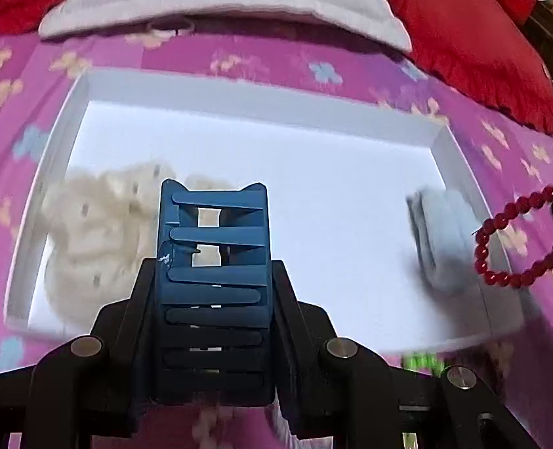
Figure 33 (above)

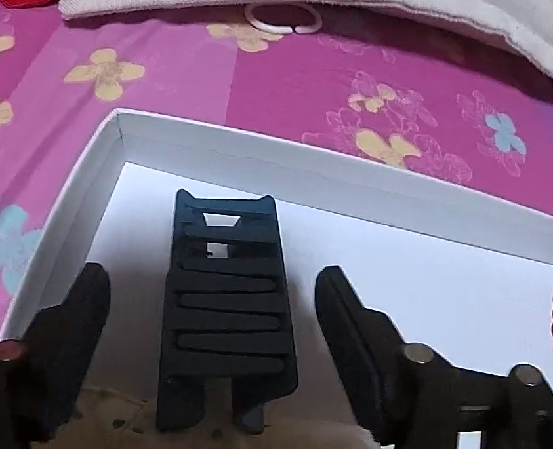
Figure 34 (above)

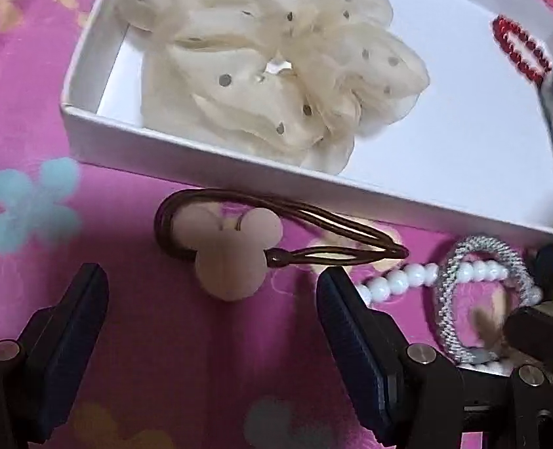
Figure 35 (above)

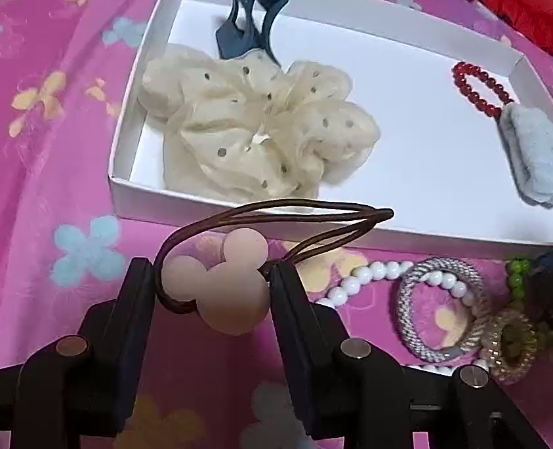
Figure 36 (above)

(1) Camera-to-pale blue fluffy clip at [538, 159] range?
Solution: 0.249 meters
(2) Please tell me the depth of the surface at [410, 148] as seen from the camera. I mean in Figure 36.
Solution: 0.255 meters
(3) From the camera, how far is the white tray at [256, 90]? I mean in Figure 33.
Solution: 0.314 meters
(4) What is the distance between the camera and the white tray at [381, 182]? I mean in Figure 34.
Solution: 0.163 meters
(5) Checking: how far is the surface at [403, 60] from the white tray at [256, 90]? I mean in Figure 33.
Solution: 0.263 meters
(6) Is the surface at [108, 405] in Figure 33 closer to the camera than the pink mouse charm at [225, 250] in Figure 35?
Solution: yes
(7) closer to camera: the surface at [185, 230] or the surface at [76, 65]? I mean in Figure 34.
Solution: the surface at [185, 230]
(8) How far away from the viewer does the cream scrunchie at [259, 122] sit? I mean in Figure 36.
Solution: 0.190 meters
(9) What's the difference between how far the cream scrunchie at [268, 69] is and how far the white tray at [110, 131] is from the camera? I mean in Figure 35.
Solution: 0.021 meters
